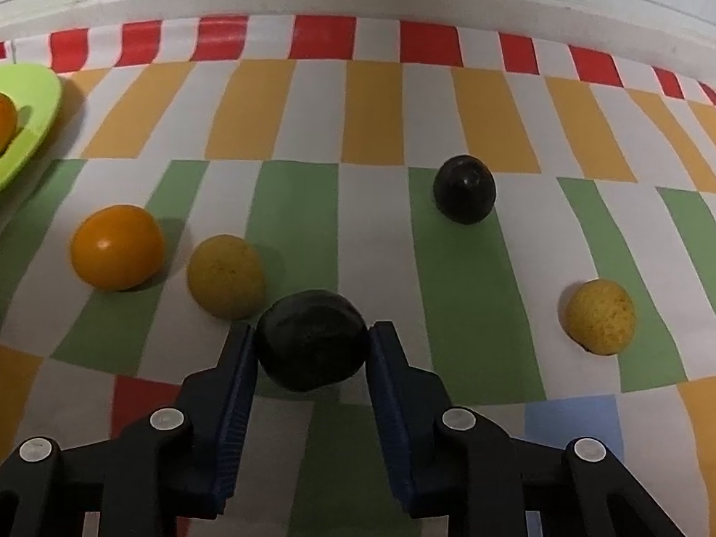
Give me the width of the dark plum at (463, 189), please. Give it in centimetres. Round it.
3 centimetres.
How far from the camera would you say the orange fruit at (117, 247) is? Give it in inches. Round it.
6 inches.
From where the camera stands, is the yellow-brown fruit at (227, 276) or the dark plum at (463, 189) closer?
The yellow-brown fruit.
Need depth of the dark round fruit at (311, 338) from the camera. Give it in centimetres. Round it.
11 centimetres.
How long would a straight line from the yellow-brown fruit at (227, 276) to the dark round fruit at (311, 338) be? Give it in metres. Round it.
0.05 metres.
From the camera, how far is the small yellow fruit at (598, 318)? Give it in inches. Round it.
5 inches.
